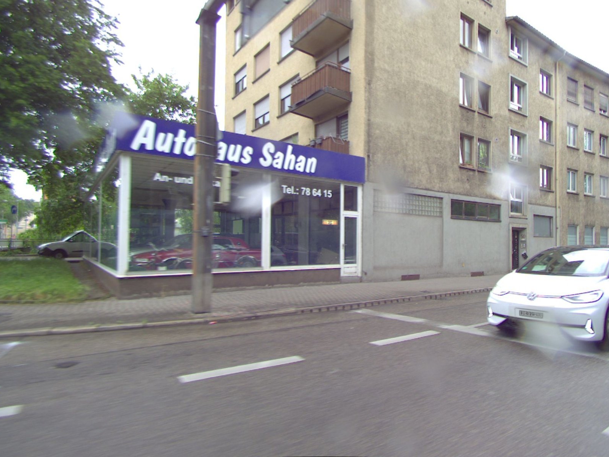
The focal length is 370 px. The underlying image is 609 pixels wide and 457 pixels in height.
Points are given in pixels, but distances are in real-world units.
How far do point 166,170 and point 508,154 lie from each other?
674 inches

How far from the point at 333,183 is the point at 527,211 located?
1344 centimetres

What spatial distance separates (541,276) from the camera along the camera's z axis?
5.90 metres

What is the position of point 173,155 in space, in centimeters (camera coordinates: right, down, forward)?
(-342, -185, 1010)

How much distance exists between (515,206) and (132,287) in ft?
65.8

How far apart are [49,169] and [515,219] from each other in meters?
25.7

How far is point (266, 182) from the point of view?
1172 centimetres

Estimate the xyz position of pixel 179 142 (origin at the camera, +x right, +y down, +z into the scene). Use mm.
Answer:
(-3308, -2190, 10186)

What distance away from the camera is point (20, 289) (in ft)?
30.0

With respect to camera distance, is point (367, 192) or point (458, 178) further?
point (458, 178)

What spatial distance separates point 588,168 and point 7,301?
1226 inches

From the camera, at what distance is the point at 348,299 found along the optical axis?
394 inches

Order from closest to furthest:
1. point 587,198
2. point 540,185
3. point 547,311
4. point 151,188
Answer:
point 547,311 → point 151,188 → point 540,185 → point 587,198

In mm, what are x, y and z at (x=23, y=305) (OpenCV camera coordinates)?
(-6280, 1666, 8774)

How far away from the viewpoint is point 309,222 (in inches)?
671

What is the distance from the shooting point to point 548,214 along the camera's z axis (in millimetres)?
22115

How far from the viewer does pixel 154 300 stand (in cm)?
950

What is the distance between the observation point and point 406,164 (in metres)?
15.2

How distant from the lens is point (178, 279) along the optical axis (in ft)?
33.4

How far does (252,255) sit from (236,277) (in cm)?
163

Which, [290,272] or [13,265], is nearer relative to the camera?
[290,272]

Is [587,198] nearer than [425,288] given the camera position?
No

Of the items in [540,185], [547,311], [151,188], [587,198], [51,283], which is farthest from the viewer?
[587,198]
